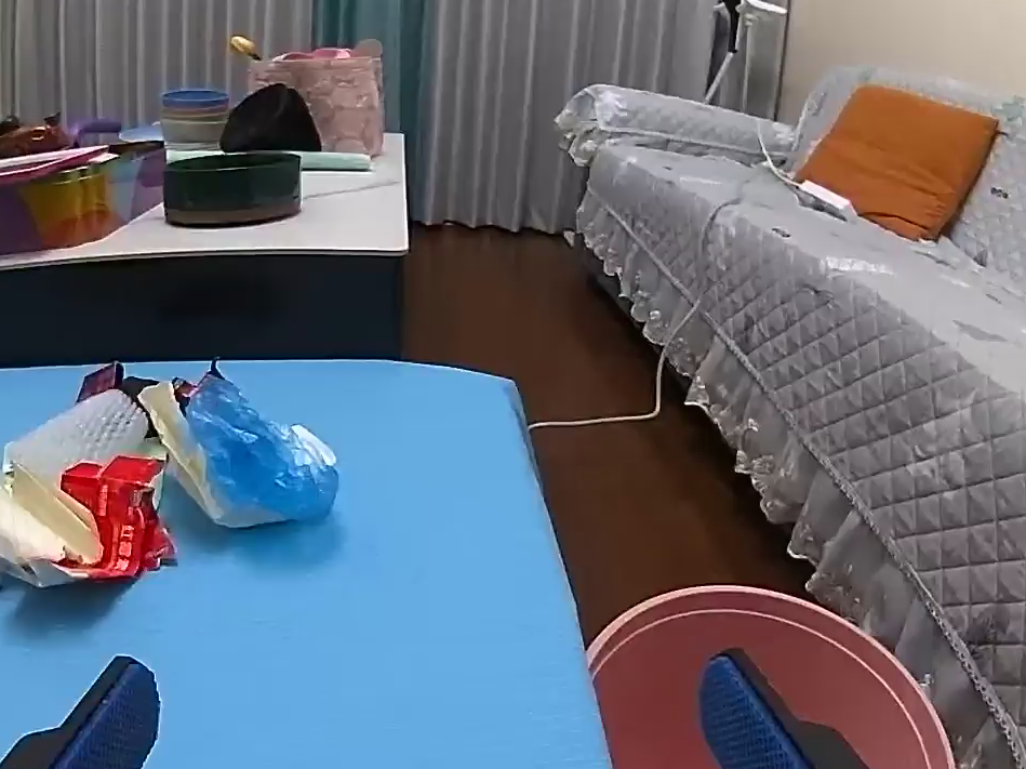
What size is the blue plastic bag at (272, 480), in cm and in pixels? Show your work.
Real span ≈ 8.9 cm
Opposite edges: (187, 425), (325, 515)
Span in pixels = √((325 - 187)² + (515 - 425)²) = 165 px
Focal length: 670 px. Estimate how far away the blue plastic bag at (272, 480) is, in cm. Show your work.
Distance from the camera = focal length × real span / span in pixels = 670 × 8.9 / 165 = 36.1 cm
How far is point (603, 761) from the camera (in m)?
0.261
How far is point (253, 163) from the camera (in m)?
0.647
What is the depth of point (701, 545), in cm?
89.0
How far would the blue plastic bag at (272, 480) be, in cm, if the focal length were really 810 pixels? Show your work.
Distance from the camera = focal length × real span / span in pixels = 810 × 8.9 / 165 = 43.7 cm
